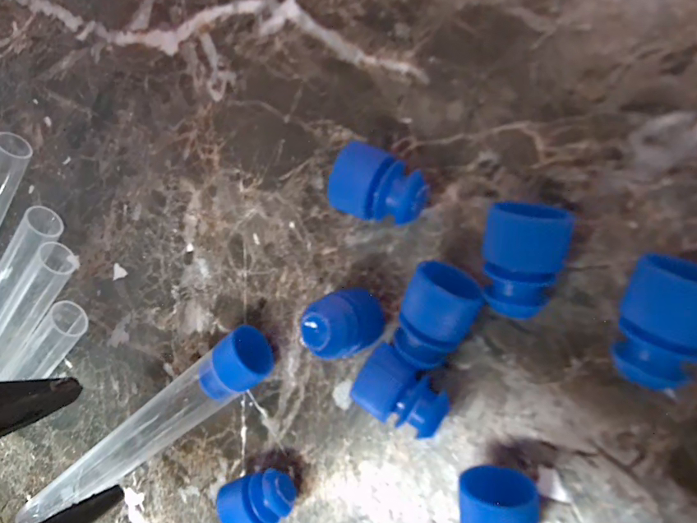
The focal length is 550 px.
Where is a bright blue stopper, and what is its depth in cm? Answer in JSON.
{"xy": [525, 232], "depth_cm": 10.5}
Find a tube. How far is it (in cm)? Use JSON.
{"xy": [240, 358], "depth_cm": 15.1}
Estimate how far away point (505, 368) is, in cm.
12.2
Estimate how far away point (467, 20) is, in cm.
12.3
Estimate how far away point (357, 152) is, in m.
0.127
